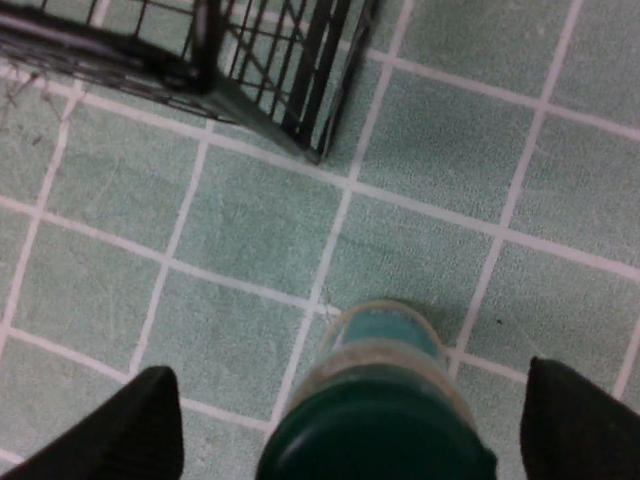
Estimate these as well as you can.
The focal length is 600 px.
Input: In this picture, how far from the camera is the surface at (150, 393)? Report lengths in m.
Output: 0.102 m
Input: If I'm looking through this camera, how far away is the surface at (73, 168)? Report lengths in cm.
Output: 20.3 cm
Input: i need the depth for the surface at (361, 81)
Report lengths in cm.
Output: 19.4 cm
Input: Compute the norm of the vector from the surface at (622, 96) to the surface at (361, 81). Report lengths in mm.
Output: 81 mm
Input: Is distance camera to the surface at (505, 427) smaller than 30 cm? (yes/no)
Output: Yes
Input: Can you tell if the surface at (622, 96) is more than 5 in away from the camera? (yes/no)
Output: Yes
